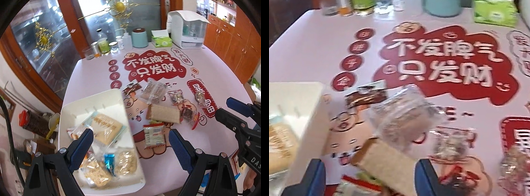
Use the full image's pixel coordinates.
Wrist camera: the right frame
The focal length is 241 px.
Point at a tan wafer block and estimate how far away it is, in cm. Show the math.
Location: (388, 163)
Edge pixels: (382, 184), (400, 151)
Apparent size = sqrt((400 - 382)^2 + (184 - 151)^2) = 38 px
True size ≈ 5.5 cm
Depth = focal length * true size / apparent size = 241 * 5.5 / 38 = 34.9 cm
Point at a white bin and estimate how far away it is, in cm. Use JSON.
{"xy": [274, 95], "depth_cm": 43.8}
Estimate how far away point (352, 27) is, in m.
0.704
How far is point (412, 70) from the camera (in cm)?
52.2
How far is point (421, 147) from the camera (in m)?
0.383
